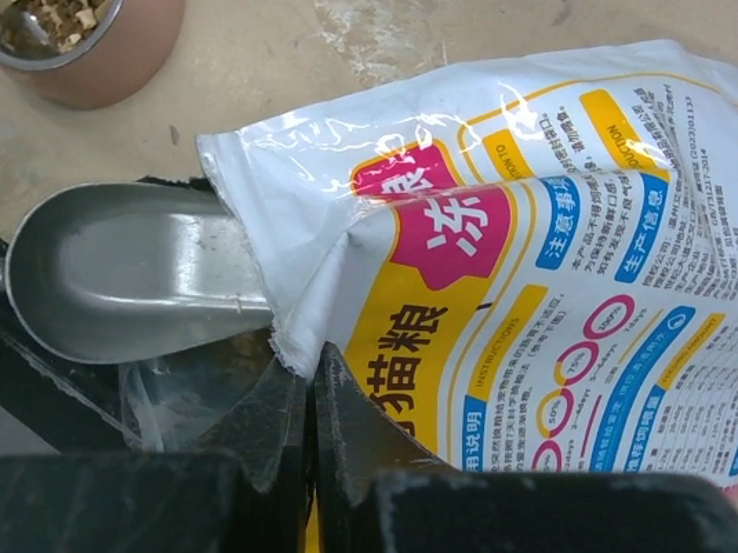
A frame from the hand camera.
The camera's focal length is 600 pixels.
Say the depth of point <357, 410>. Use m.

0.10 metres

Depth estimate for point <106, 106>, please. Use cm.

43 centimetres

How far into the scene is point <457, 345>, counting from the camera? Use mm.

185 millimetres

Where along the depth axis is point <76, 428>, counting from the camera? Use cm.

43 centimetres

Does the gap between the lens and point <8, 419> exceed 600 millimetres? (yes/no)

no

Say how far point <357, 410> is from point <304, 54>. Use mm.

358 millimetres

